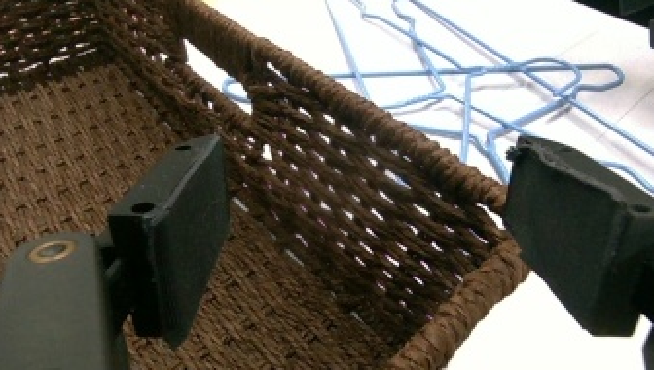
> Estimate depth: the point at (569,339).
Approximately 0.221 m.
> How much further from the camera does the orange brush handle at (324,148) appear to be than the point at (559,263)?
I don't see any orange brush handle in this image.
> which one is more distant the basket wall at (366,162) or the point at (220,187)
Looks like the basket wall at (366,162).
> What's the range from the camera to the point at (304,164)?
About 0.202 m from the camera.
